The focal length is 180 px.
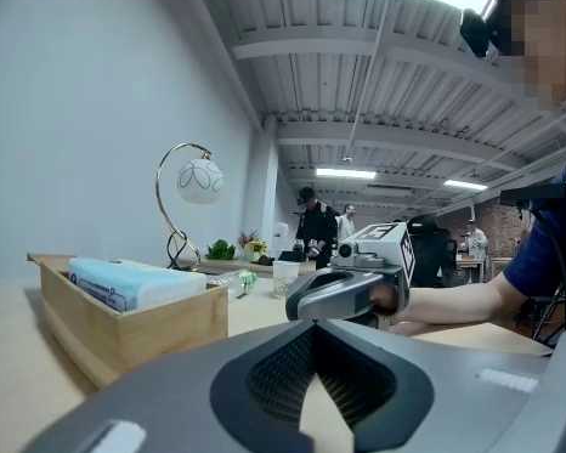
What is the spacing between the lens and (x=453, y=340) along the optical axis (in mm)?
221

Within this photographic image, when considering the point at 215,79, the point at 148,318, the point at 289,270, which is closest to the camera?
the point at 148,318

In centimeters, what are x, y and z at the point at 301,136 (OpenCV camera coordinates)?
(32.9, -173.2, 332.7)

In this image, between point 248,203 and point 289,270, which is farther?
point 248,203

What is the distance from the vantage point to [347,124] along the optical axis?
3.13m

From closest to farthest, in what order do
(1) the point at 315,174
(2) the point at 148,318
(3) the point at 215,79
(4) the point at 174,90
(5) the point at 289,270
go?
1. (2) the point at 148,318
2. (5) the point at 289,270
3. (4) the point at 174,90
4. (3) the point at 215,79
5. (1) the point at 315,174

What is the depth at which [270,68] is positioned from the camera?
2320 mm

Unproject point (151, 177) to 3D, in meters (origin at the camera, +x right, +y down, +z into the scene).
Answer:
(-1.149, -0.423, 1.436)

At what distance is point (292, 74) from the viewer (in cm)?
236.9

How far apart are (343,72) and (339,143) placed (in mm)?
1341

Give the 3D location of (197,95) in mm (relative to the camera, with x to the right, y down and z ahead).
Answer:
(-988, -1456, 1764)

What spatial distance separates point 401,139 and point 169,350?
12.973ft

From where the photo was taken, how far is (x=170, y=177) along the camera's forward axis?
5.397 feet

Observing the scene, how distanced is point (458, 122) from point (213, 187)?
4.11m

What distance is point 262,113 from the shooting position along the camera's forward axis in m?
3.13

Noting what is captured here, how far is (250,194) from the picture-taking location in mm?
3160

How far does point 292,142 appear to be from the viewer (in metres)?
3.51

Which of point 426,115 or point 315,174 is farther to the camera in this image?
point 315,174

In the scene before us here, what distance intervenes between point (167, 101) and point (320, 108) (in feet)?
8.30

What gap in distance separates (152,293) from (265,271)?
129.5cm

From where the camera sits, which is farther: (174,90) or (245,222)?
(245,222)

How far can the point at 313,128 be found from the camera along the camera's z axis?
10.778 ft

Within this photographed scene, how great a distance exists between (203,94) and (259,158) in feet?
4.91
